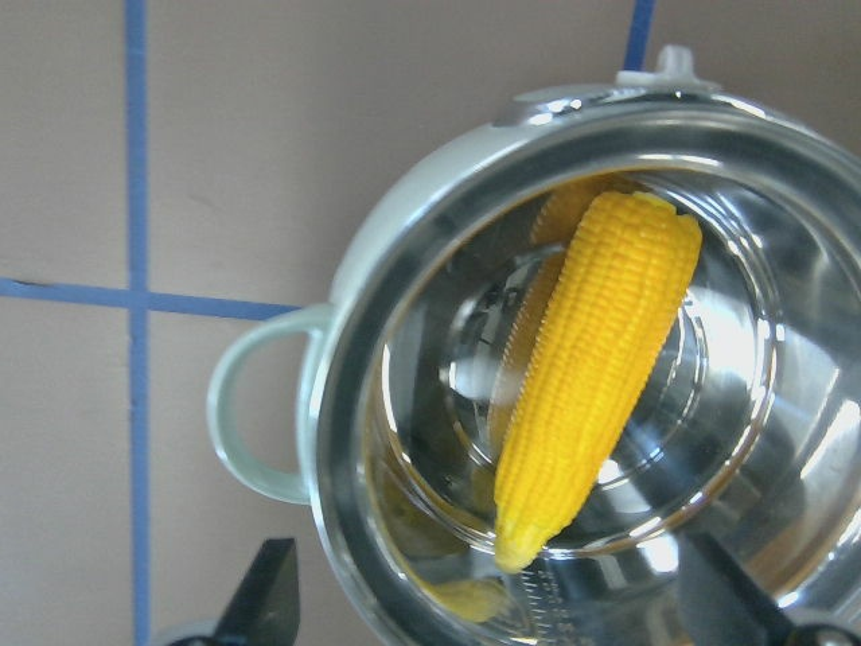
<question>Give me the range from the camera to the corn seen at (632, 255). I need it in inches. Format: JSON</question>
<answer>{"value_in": 9.2}</answer>
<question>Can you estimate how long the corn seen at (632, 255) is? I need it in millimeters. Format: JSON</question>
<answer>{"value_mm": 178}</answer>
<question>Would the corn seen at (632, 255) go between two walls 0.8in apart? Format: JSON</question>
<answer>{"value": false}</answer>
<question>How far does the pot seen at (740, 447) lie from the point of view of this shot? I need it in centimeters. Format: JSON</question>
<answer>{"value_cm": 29.7}</answer>
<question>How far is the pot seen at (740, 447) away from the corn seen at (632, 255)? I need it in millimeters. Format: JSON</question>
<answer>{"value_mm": 128}</answer>
